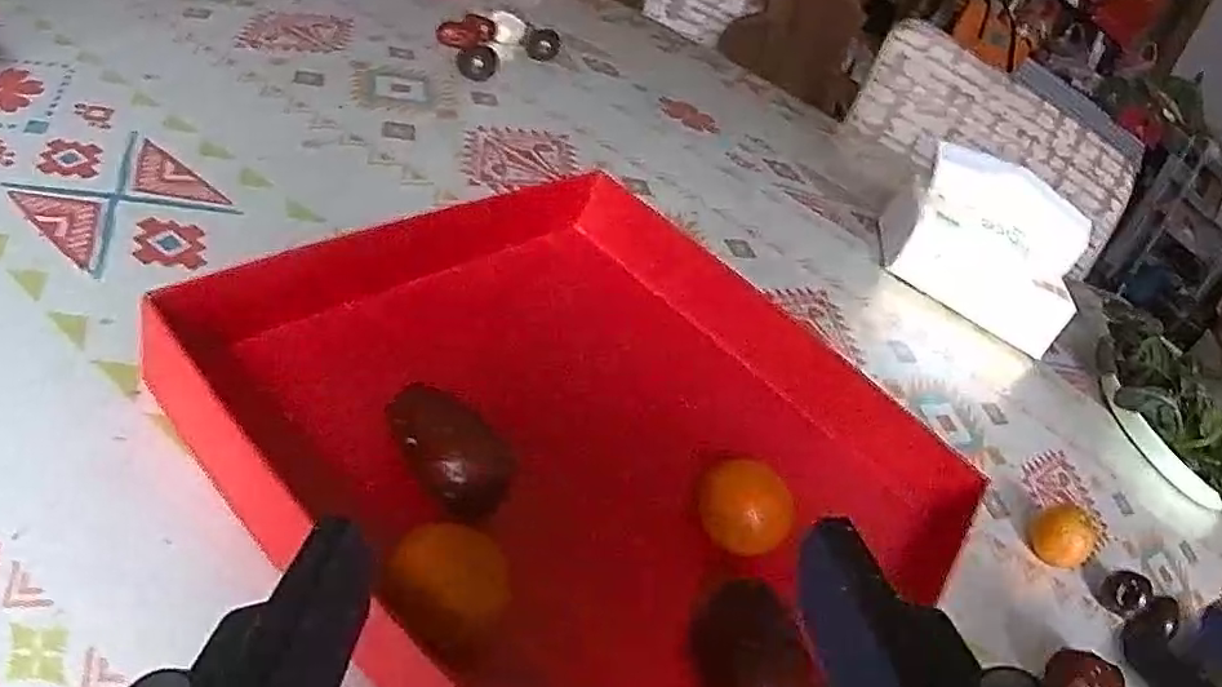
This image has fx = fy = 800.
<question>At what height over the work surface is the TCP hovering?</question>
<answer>I'd estimate 9.6 centimetres.</answer>
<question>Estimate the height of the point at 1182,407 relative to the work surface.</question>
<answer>Its height is 4.1 centimetres.</answer>
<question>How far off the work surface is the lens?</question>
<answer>The camera is at 19.7 centimetres.</answer>
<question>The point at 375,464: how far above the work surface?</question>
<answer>It's 0.0 centimetres up.</answer>
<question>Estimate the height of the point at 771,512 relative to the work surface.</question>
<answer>It's 2.7 centimetres up.</answer>
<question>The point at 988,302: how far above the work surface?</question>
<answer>Its height is 2.3 centimetres.</answer>
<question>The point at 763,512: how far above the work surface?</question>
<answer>Its height is 2.7 centimetres.</answer>
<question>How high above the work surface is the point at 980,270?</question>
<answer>Its height is 3.9 centimetres.</answer>
